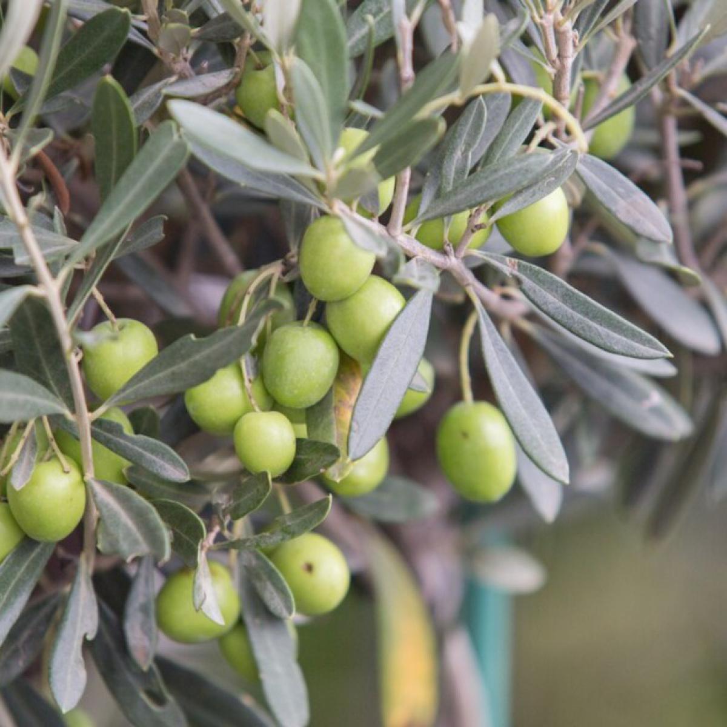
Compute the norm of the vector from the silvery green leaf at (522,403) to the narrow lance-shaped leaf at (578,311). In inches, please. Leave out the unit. 0.9
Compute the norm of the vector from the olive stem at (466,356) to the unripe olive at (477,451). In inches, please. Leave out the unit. 1.0
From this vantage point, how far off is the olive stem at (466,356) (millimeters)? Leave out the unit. 341
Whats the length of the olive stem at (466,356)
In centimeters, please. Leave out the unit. 2.3
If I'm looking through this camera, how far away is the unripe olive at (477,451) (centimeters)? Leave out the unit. 33.0
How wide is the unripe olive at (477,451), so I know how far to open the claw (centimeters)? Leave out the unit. 1.9
